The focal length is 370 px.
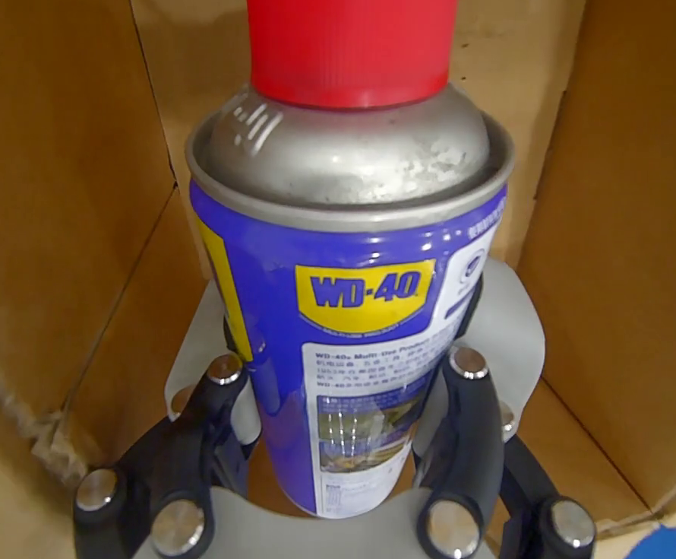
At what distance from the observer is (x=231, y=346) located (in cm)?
9.7

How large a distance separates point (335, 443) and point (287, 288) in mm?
53

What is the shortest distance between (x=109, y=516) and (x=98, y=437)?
2.5 cm

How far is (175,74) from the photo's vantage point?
0.160m

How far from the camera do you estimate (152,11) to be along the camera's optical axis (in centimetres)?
14.5

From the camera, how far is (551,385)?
0.807 ft

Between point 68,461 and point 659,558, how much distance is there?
3.541 m

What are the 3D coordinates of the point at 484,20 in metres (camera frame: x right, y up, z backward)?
(0.071, 0.127, -0.172)

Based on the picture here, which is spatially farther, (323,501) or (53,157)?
(323,501)

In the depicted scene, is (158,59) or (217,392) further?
(158,59)

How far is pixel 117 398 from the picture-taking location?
0.097m

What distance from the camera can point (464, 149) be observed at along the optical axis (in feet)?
0.207

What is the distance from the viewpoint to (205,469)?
7.1 centimetres

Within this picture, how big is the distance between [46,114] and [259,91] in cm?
5.6

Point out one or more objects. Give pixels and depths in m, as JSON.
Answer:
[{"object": "blue spray can", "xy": [345, 256], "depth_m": 0.058}]

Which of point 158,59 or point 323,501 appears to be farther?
point 158,59

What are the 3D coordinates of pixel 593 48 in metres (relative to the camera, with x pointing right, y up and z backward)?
(0.131, 0.119, -0.178)

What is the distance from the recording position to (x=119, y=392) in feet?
0.325
